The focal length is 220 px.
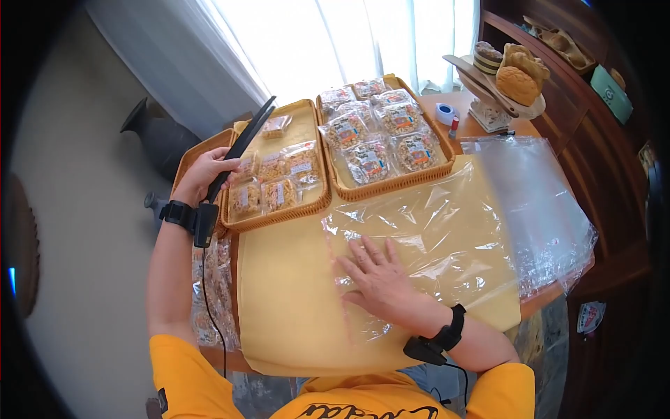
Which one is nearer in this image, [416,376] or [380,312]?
[380,312]

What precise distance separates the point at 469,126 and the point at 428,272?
377mm

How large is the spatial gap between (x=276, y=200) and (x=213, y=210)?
137 mm

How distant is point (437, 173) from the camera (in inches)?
14.33

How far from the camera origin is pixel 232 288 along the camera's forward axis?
382 mm

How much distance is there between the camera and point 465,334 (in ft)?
0.714

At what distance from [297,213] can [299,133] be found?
234 mm

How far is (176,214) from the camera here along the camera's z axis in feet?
0.827

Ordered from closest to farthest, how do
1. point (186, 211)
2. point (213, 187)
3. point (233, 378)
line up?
1. point (186, 211)
2. point (213, 187)
3. point (233, 378)

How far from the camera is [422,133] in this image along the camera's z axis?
1.243 ft

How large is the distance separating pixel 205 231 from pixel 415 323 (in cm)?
33.1

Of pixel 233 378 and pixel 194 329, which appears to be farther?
pixel 233 378

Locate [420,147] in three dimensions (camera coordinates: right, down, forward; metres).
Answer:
(0.164, -0.127, 0.375)

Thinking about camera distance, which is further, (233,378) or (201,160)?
(233,378)

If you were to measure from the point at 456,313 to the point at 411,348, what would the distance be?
83mm

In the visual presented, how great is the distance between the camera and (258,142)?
21.00 inches

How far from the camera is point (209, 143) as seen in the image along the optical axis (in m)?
0.578

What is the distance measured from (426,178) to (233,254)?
0.424 meters

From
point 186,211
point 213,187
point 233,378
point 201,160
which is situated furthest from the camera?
point 233,378

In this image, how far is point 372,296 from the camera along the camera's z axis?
0.928 feet

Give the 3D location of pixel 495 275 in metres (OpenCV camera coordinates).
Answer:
(0.272, 0.105, 0.279)

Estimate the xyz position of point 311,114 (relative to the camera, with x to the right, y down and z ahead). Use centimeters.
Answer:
(-6.3, -26.0, 51.8)

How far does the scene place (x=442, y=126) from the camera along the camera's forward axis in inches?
17.33
